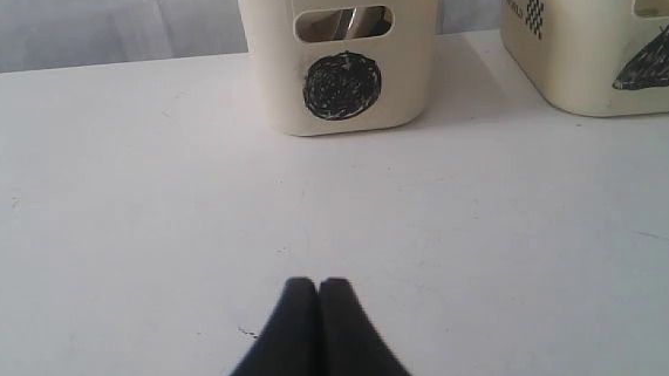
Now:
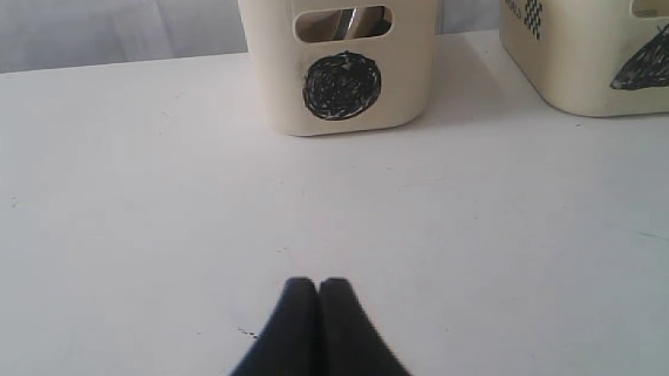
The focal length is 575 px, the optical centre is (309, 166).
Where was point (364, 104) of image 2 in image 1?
[365, 104]
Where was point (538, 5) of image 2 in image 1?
[540, 5]
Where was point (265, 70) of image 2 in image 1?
[265, 70]
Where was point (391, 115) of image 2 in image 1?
[392, 115]
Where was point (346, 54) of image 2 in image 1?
[346, 54]
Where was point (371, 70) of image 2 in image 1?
[372, 70]
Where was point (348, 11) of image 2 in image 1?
[348, 11]
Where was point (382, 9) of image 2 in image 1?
[382, 9]
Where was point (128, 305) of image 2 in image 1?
[127, 305]
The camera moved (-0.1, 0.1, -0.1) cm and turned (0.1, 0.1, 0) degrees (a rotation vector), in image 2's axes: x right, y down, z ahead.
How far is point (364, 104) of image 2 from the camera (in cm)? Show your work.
Match in image 1: (365, 104)
Lens distortion: small
With the camera's turn undone = (365, 104) rotated by (-0.1, -0.1, 0) degrees = (364, 105)
Shift in y = 105 - 104 = 1 px, too small to triangulate
Estimated depth ≈ 54.4 cm
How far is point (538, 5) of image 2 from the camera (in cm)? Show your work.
Match in image 1: (540, 5)
Lens distortion: small
With the camera's turn undone = (540, 5) rotated by (-0.1, -0.1, 0) degrees = (539, 6)
Shift in x = 539 - 538 = 1 px, too small to triangulate
Estimated depth ≈ 57.4 cm
